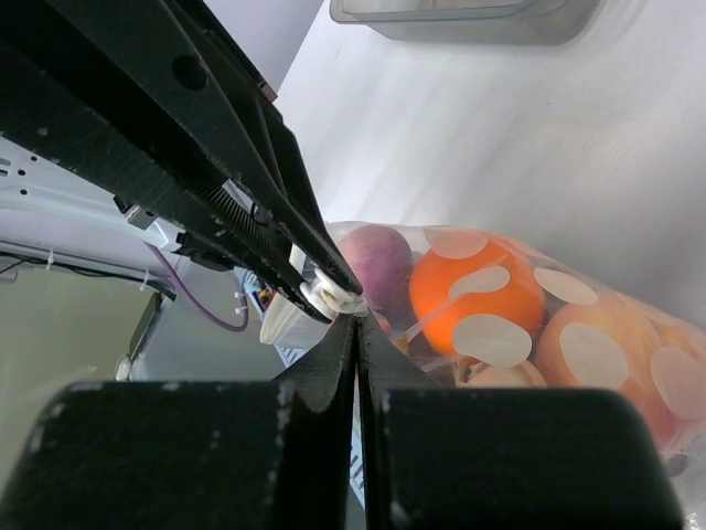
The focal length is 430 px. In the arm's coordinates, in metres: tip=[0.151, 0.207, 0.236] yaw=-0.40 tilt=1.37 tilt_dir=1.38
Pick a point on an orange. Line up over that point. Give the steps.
Orange: at (474, 292)
Where the gripper would land: (354, 317)
Gap right in the picture ~ 0.007 m
Gap up in the picture ~ 0.024 m
Picture right, in the arm's axes = (cos(yaw), sin(yaw)) = (cos(-0.40), sin(-0.40)) = (0.921, -0.389)
Picture up, in the arm's axes = (-sin(yaw), cos(yaw)) = (0.389, 0.921)
Move = gap right * picture right + gap up * picture up = 0.007 * (0.921, -0.389) + 0.024 * (0.389, 0.921) = (0.016, 0.019) m
Goal = tip + move = (0.151, 0.207) + (0.016, 0.019) = (0.167, 0.226) m
Length of the move = sqrt(0.016**2 + 0.019**2) = 0.025 m
Lined up to begin with (within 0.02 m)? 0.025 >= 0.02, so no
